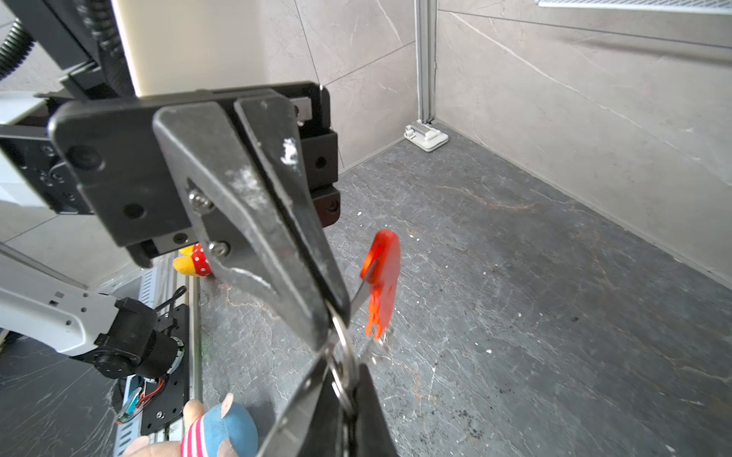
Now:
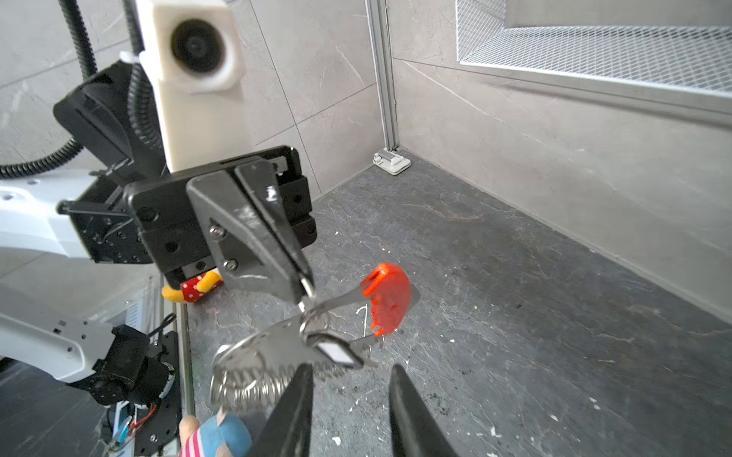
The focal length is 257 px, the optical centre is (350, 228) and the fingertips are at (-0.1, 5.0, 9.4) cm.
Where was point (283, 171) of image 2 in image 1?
[304, 120]
